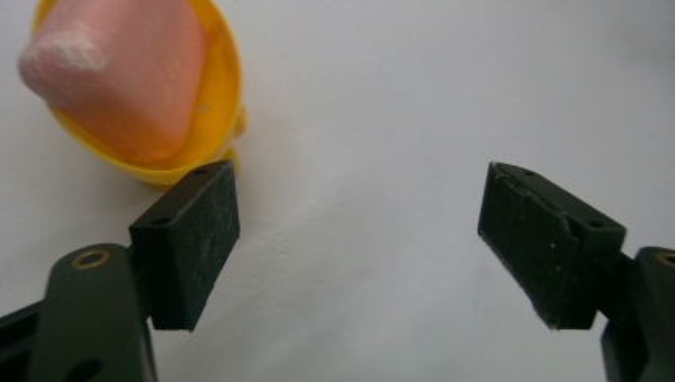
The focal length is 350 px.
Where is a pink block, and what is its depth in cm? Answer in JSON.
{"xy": [110, 64], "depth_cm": 10.6}
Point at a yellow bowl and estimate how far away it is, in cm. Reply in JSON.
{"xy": [218, 115], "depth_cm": 15.7}
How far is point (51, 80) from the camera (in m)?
0.101
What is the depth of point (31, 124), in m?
0.172
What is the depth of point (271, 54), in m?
0.231
